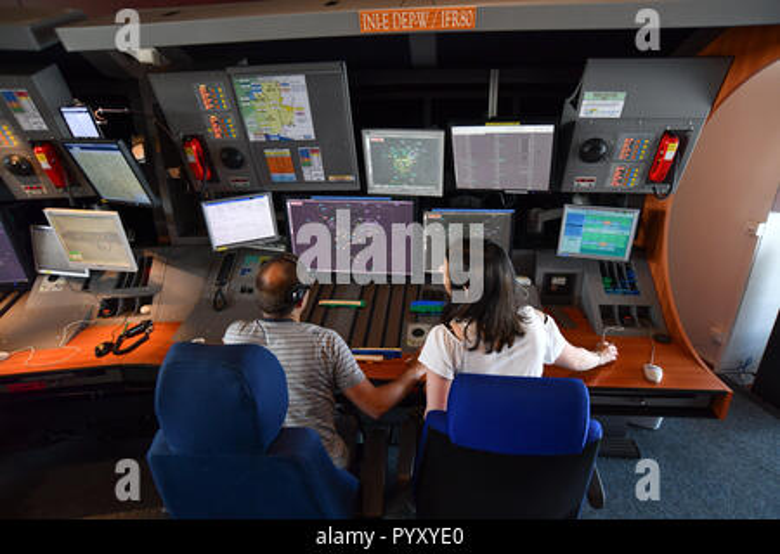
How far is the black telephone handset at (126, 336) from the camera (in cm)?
212.1
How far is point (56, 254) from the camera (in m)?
2.418
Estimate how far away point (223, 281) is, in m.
2.334
